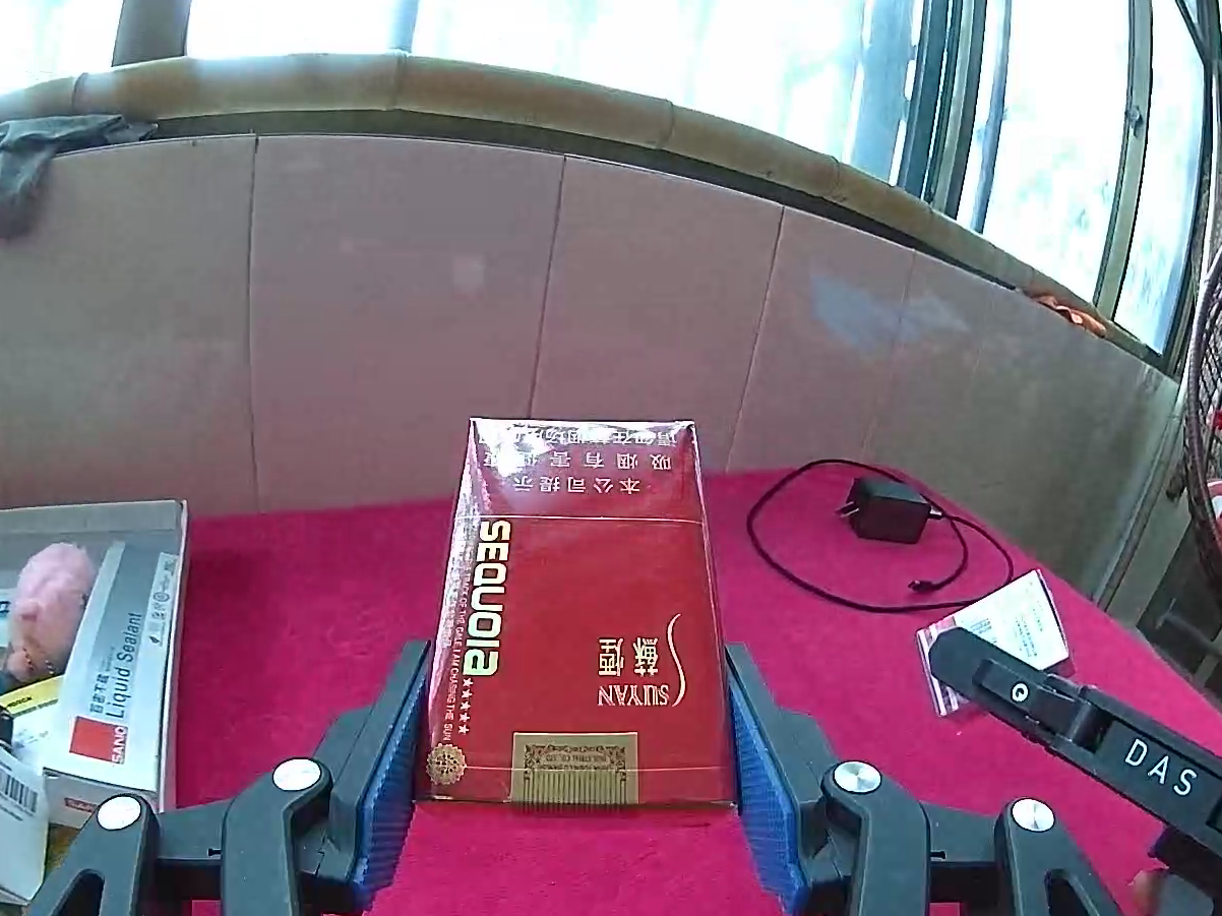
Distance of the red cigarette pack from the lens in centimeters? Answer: approx. 10.4 centimeters
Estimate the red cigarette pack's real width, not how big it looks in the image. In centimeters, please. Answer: approx. 4.9 centimeters
